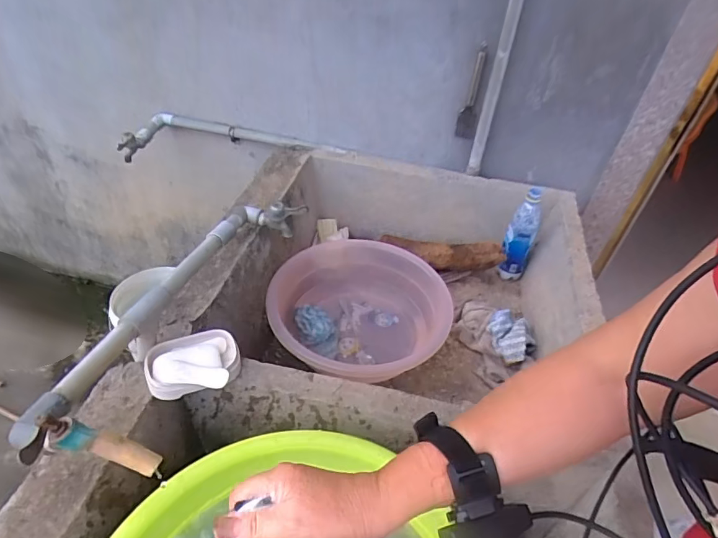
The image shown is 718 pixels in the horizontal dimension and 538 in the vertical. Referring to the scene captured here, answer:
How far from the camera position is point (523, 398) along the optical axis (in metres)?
0.365

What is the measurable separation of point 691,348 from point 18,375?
7.543ft

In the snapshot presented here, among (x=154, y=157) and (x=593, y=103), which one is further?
(x=154, y=157)

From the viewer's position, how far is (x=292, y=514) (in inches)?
12.66

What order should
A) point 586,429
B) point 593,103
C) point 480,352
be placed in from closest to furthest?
point 586,429 → point 480,352 → point 593,103

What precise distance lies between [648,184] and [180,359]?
4.105ft

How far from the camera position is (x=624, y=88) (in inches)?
42.30

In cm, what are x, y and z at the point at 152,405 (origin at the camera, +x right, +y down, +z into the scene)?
(-28.8, 19.1, 63.4)

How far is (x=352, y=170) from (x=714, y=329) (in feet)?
3.864

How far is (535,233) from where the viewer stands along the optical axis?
1133mm

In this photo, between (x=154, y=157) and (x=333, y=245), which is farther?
(x=154, y=157)

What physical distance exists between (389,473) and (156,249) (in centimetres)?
206.9

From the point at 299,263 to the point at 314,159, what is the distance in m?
0.444

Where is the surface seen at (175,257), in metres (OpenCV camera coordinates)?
(-0.840, -0.053, 2.080)

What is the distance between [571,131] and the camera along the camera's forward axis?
1.186m

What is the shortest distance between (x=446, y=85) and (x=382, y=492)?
1177mm

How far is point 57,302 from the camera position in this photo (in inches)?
87.30

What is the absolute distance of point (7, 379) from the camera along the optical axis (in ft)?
6.065

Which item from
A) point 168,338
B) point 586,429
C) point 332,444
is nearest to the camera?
point 586,429

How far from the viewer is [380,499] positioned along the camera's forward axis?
33.5 cm

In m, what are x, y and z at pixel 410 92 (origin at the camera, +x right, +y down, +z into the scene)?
(0.146, -0.500, 1.282)

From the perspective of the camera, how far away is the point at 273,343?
1.003 m

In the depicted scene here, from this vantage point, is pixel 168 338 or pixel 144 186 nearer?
pixel 168 338
